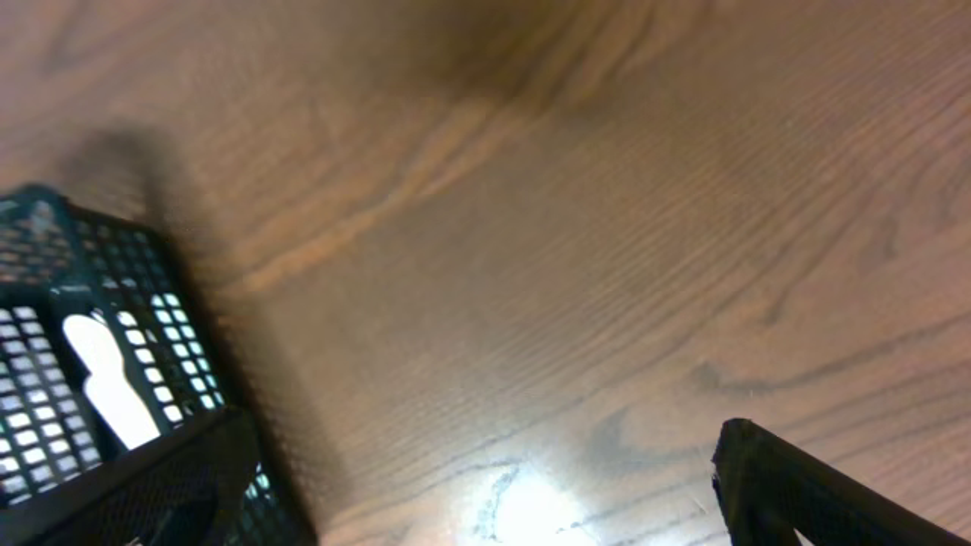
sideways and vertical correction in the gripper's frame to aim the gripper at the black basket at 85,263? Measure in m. Go 0.221 meters left and 0.037 meters down.
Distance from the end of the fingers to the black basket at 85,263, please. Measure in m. Something like 0.284 meters.
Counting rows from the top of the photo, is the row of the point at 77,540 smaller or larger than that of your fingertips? The row number is larger for the point at 77,540.
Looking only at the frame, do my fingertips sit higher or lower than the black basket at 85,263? The fingertips are lower in the frame.
